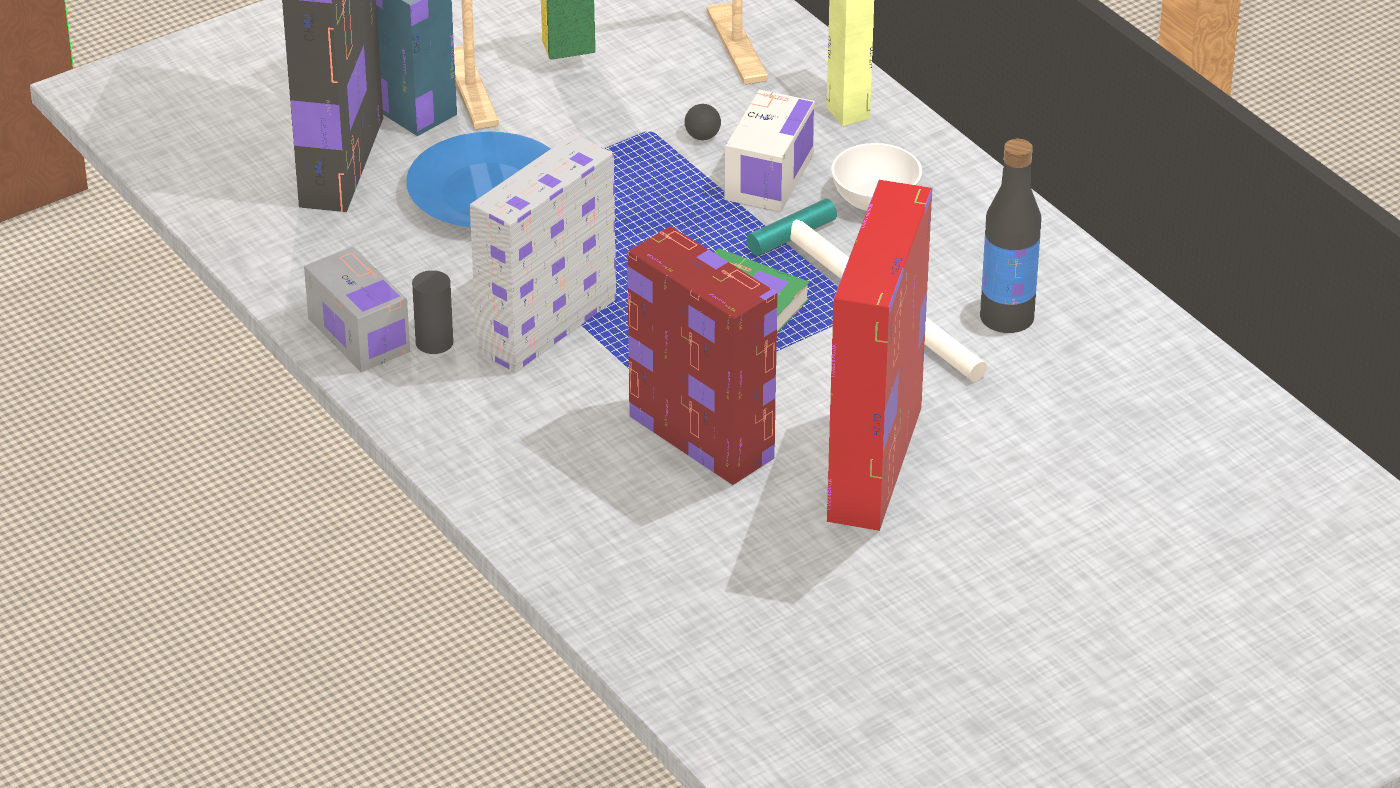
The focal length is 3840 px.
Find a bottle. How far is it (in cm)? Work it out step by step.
Location: (1011, 246)
Opposite edges: (985, 234), (1039, 237)
Size in pixels = √((1039 − 985)² + (237 − 234)²) = 54 px
Real size ≈ 5.8 cm
Distance = focal length × real size / size in pixels = 3840 × 5.8 / 54 = 412.4 cm
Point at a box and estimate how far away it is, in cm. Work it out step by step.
Location: (769, 150)
Opposite edges: (757, 206), (781, 94)
Size in pixels = √((781 − 757)² + (206 − 94)²) = 115 px
Real size ≈ 13.8 cm
Distance = focal length × real size / size in pixels = 3840 × 13.8 / 115 = 460.8 cm
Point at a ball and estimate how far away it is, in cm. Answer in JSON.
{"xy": [702, 121], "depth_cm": 447.5}
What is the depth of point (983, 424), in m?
4.109
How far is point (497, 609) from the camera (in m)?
5.105
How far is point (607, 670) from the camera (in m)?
3.816
